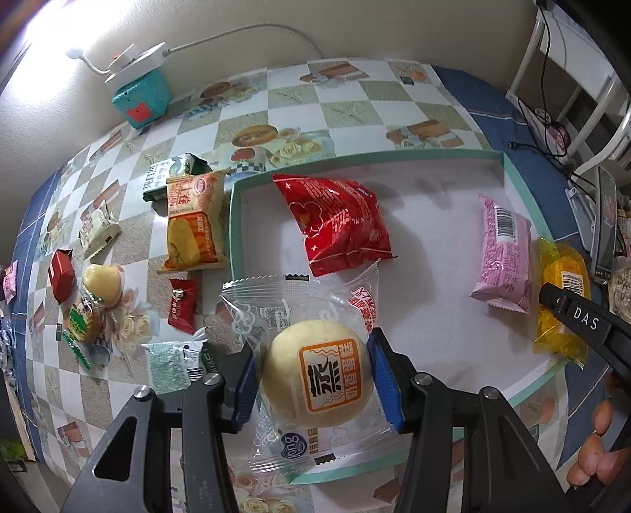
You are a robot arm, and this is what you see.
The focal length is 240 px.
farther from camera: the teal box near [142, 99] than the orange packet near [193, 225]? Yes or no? yes
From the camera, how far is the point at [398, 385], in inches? 2.9
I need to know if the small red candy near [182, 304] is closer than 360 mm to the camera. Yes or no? yes
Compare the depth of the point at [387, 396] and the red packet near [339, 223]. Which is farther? red packet near [339, 223]
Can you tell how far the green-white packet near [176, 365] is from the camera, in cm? 14.1
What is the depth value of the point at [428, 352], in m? 0.160
